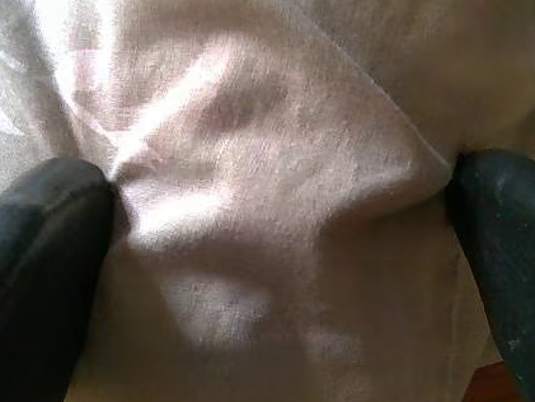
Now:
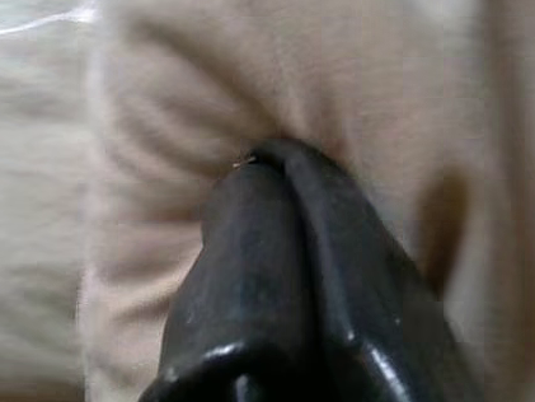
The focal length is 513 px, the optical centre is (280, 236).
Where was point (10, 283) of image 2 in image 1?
out of view
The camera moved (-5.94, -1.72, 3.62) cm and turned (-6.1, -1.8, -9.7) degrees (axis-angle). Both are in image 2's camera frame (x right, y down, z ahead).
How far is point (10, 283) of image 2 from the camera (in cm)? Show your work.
In image 1: out of view, so can't triangulate
Estimated depth ≈ 21.5 cm
